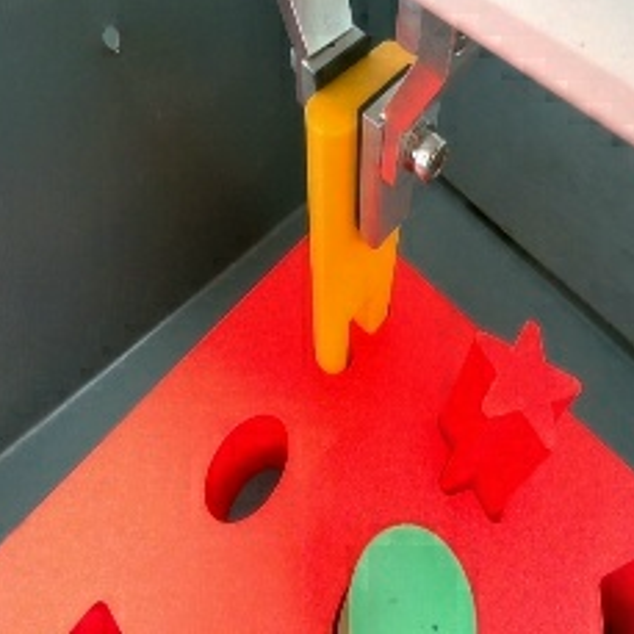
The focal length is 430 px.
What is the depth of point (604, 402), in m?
0.250
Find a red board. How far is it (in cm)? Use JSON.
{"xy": [134, 530], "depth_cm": 15.6}
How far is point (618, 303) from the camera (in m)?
0.264
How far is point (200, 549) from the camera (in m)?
0.154
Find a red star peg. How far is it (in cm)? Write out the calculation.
Pixel: (496, 424)
Edges: (454, 391), (551, 439)
Apparent size = sqrt((551 - 454)^2 + (439 - 391)^2) = 108 px
True size: about 4.0 cm
Distance = focal length * true size / apparent size = 430 * 4.0 / 108 = 15.9 cm
